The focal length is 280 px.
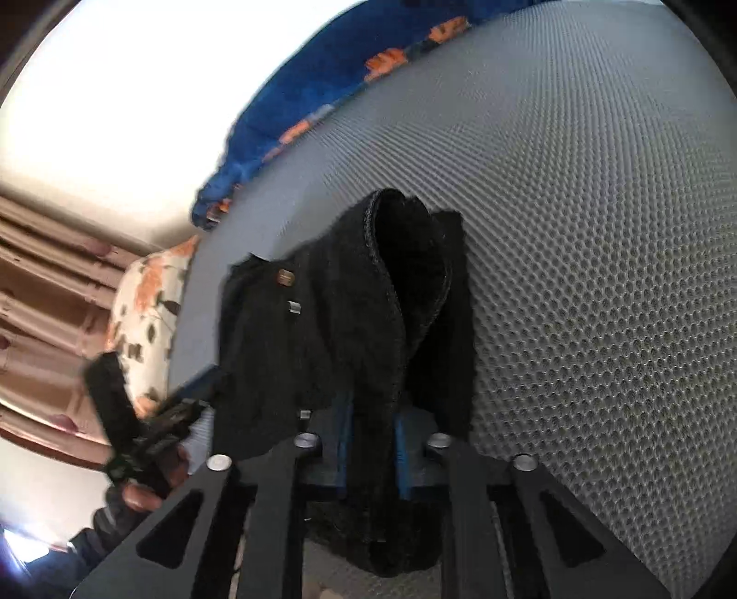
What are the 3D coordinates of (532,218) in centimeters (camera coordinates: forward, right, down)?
(12.6, 8.5, -4.9)

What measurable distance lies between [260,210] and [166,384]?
554 millimetres

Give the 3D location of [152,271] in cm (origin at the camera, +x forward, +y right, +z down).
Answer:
(68.6, -66.3, -12.5)

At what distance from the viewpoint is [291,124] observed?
362 mm

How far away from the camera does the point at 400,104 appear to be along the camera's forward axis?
0.785 feet

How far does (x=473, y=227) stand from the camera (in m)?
0.15

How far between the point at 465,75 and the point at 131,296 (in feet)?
3.33

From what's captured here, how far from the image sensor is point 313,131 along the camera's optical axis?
361 millimetres

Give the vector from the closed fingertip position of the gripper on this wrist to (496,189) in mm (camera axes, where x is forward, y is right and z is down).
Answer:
(17, 74, -109)

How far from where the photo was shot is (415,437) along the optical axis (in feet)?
0.27

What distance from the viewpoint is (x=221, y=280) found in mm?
432

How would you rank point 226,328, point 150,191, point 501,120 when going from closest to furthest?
point 501,120 → point 226,328 → point 150,191

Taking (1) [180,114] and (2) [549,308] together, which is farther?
(1) [180,114]

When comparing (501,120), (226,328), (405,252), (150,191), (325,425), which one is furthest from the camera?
(150,191)

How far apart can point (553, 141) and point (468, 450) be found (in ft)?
0.57

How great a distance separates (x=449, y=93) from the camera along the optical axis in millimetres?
196

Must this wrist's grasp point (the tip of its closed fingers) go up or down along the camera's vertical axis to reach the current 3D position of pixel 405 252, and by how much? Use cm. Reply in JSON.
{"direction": "up", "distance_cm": 6.5}

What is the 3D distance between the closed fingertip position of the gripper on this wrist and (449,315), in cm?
5.3

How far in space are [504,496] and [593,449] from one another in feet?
0.19

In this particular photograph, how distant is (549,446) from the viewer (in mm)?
93

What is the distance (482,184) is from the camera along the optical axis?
0.505 ft

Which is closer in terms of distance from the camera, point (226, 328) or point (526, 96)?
point (526, 96)

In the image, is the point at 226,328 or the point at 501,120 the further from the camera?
the point at 226,328

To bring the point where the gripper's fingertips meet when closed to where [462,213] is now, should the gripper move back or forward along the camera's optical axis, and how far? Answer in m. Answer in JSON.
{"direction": "forward", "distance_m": 0.028}

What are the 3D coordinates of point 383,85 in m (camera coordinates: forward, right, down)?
(0.277, 0.018, -0.285)

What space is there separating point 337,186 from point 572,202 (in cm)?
21.5
